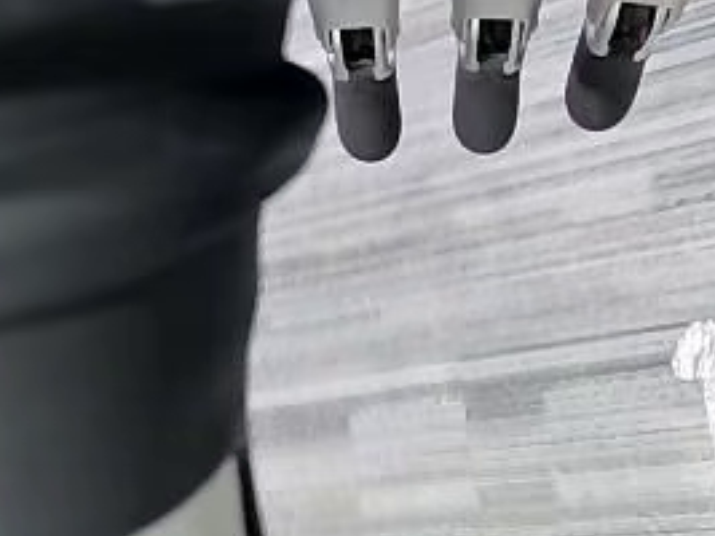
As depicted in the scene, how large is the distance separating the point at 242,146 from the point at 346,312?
637mm

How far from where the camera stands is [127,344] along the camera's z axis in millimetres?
60

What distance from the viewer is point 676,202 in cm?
54.7

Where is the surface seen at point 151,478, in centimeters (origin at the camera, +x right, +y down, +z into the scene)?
(-1.6, 1.6, 6.6)

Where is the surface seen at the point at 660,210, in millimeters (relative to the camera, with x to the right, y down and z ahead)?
(214, -40, 553)

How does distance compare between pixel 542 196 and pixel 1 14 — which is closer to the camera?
pixel 1 14

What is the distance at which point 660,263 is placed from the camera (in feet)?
1.817

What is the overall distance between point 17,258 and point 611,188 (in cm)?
56.0

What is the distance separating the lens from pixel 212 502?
7.2 cm

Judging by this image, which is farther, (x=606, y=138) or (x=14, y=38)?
(x=606, y=138)

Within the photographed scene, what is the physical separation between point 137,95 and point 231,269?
1.7 centimetres

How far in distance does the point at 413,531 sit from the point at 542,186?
0.955 feet

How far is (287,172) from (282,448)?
0.688 meters

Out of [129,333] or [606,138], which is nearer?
[129,333]

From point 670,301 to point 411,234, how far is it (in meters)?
0.212

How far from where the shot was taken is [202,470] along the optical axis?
2.74 inches

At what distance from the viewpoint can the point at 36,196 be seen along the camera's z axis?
0.052 m

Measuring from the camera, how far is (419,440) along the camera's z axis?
2.159ft

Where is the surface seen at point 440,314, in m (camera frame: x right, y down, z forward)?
(0.066, 0.037, 0.645)

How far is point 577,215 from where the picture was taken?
585mm

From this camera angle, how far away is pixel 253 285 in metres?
0.069
